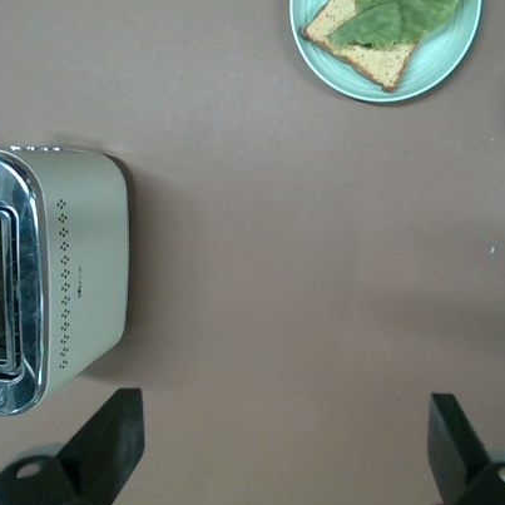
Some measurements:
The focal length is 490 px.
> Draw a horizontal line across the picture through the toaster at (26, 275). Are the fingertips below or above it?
below
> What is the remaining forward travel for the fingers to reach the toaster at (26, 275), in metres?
0.264
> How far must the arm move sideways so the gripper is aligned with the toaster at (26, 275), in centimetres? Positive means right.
-24.8
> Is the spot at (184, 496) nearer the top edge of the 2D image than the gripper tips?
no
